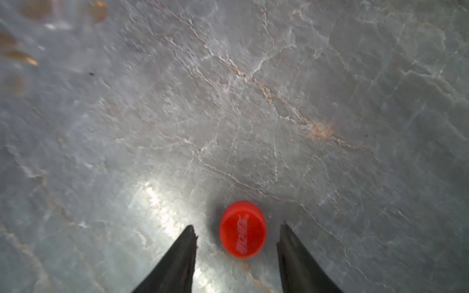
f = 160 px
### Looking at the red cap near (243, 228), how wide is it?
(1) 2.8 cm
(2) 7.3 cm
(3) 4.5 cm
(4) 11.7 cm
(1)

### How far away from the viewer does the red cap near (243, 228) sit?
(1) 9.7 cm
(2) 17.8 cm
(1)

